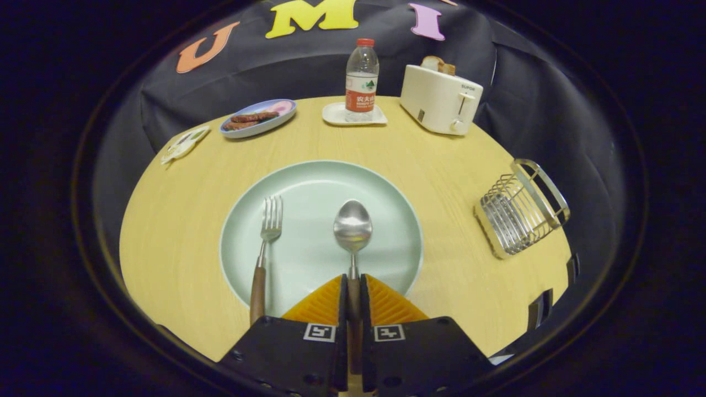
The range from the camera to the spoon at pixel (353, 227) is 7.2 in.
The surface at (441, 173) lies at roughly 10.6 in from the camera.
From the spoon at pixel (353, 227) to the surface at (441, 173) it is 7.4 in.
The estimated depth of the surface at (253, 119) from the camera is 12.7 in.
The depth offset of the surface at (432, 266) relative to the surface at (300, 285) is 0.9 in.
In the depth comparison of the surface at (462, 277) and the surface at (427, 309), the closer one is the surface at (427, 309).
The 3D distance between the surface at (300, 285) and the surface at (253, 119) comes to 16.2 in.
